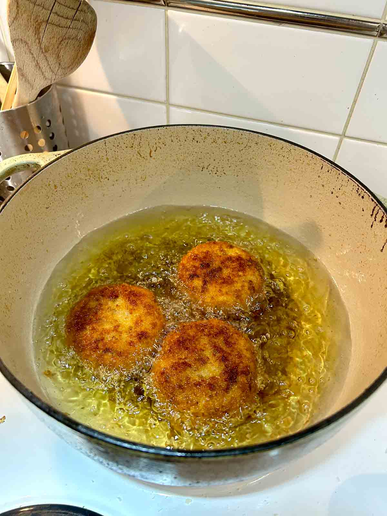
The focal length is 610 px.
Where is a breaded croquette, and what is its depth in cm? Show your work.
Pixel: (206, 370)
Endpoints: (152, 368), (261, 372)
Apparent size = sqrt((261 - 152)^2 + (372 - 368)^2) = 109 px
Physical size ≈ 7.5 cm
Depth = focal length * physical size / apparent size = 610 * 7.5 / 109 = 42.0 cm
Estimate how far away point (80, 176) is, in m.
0.50
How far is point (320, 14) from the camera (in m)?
0.46
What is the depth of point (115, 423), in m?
0.41
